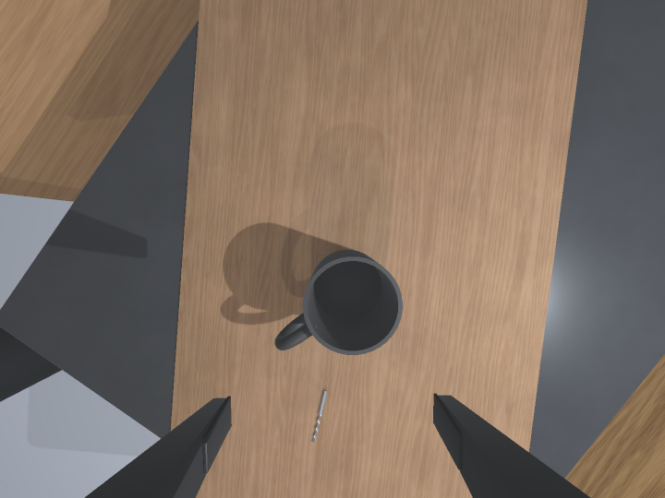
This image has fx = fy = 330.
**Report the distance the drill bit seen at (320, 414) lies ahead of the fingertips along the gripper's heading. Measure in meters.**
0.189 meters

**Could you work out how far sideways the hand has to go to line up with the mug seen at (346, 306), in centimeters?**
right 1.4 centimeters

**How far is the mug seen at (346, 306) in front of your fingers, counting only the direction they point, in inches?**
7.4 inches

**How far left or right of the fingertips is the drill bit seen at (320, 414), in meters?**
left 0.011 meters

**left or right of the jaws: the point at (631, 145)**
right

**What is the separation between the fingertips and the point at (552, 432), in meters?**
0.314 meters

